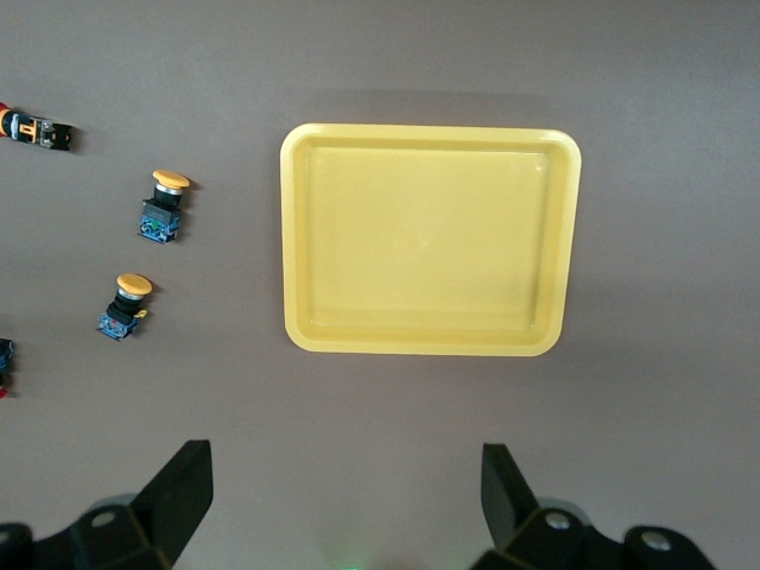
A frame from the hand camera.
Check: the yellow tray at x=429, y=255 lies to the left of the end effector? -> No.
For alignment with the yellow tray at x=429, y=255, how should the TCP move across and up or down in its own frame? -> 7.1 cm right; 5.1 cm up.
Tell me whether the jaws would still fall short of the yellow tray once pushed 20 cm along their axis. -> Yes.
